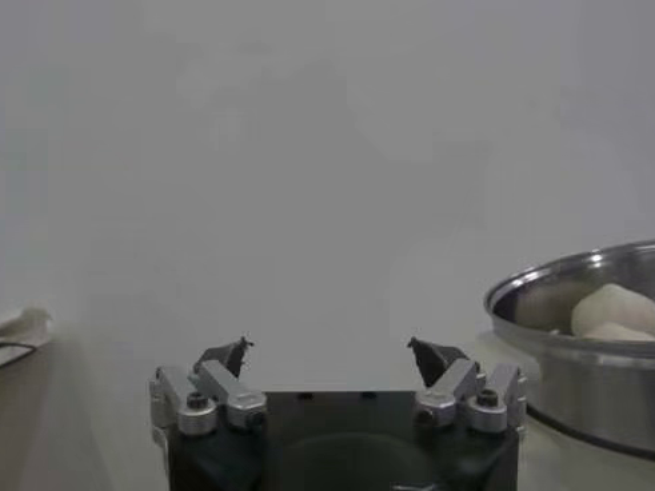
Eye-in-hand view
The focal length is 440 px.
the point at x=395, y=19 z-depth = 65 centimetres.
the point at x=564, y=371 z-depth = 30 centimetres.
the point at x=266, y=223 z-depth = 68 centimetres.
the point at x=460, y=50 z-depth = 66 centimetres.
the point at x=63, y=384 z-depth = 71 centimetres.
the point at x=420, y=216 z-depth = 69 centimetres.
straight-line distance the point at x=460, y=50 to the point at x=564, y=371 = 52 centimetres.
